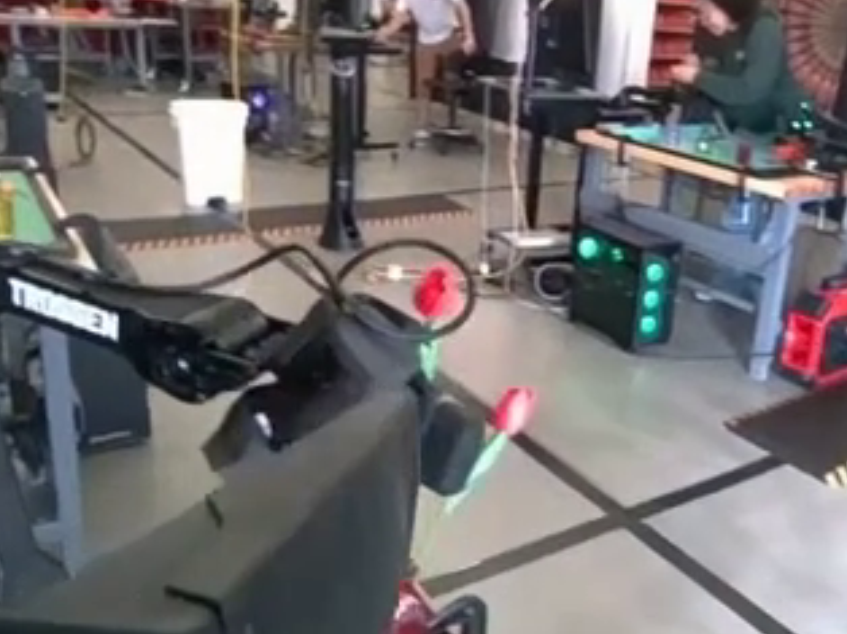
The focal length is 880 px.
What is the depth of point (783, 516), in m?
2.68
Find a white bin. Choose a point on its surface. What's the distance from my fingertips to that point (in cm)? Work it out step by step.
Where the fingertips would meet: at (631, 434), depth ≈ 10.9 cm
White bin: at (206, 117), depth ≈ 491.7 cm
Ahead = object depth - fingertip depth = 491.7 - 10.9 = 480.8 cm
Right of the fingertips ≈ -192.2 cm
Down from the fingertips ≈ -96.2 cm
Total distance = √(ahead² + right² + down²) = √(480.8² + (-192.2)² + (-96.2)²) = 526.7 cm
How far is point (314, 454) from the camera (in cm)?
8.4
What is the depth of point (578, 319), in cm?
406.5
